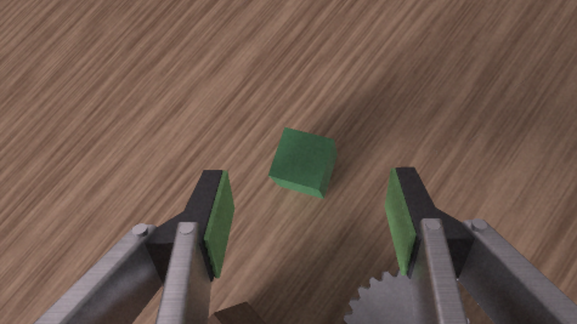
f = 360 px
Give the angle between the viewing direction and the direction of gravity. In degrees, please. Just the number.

19

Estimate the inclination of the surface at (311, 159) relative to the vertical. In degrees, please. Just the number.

90

